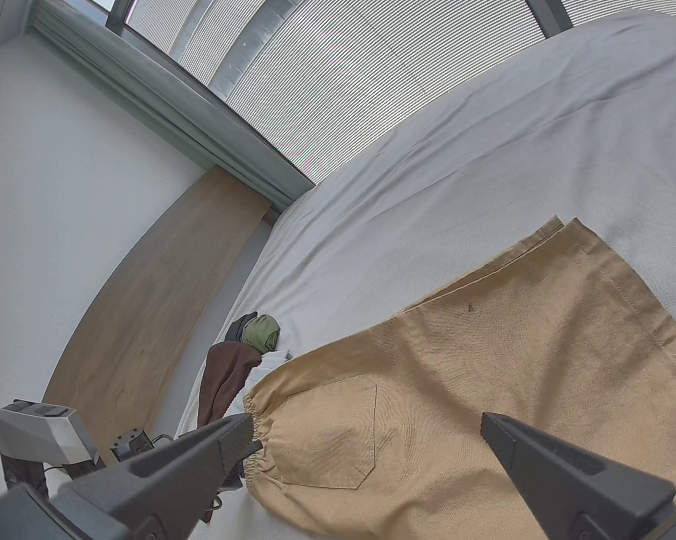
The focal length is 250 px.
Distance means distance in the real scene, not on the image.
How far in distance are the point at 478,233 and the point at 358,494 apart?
0.310 metres

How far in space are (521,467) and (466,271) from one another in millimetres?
237

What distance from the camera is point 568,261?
16.4cm

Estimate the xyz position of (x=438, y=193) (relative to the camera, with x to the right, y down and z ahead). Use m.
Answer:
(0.169, -0.134, 0.400)

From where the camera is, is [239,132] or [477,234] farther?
[239,132]

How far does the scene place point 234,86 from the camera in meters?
1.071

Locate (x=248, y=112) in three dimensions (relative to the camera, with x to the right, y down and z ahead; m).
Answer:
(-0.476, -0.817, 1.162)

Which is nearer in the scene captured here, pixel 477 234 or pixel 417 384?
pixel 417 384

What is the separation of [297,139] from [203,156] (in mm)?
523

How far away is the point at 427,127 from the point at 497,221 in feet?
1.765

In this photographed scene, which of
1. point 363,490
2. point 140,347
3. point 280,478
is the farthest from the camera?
point 140,347

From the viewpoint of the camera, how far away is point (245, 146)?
3.846 ft

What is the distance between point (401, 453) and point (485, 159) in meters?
0.437

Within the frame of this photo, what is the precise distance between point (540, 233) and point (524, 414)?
165 millimetres

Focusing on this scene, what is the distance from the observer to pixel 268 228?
1375 millimetres

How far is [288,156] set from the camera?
51.13 inches

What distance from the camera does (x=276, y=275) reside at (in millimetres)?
771

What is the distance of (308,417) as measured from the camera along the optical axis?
0.828 feet

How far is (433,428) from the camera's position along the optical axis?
17.6 cm

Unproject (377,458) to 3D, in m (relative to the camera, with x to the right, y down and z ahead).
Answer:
(0.032, 0.165, 0.183)

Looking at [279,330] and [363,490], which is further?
[279,330]

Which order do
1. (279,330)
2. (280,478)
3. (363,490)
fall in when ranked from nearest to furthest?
(363,490) < (280,478) < (279,330)

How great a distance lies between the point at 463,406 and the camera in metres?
0.169
